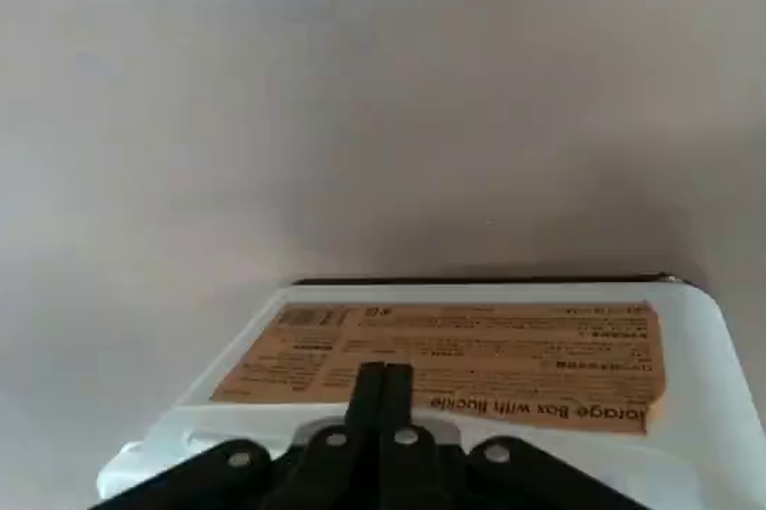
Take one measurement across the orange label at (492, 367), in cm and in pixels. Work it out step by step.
Actual size ≈ 15.1 cm
Opposite edges: (234, 367), (662, 367)
Size in the image = 662 - 234 = 428 px
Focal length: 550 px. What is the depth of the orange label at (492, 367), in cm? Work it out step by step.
Depth = focal length · actual size / size in the image = 550 · 15.1 / 428 = 19.4 cm
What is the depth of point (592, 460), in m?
0.140
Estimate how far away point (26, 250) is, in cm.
32.7
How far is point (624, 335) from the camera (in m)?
0.189
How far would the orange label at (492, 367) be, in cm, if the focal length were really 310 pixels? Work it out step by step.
Depth = focal length · actual size / size in the image = 310 · 15.1 / 428 = 10.9 cm
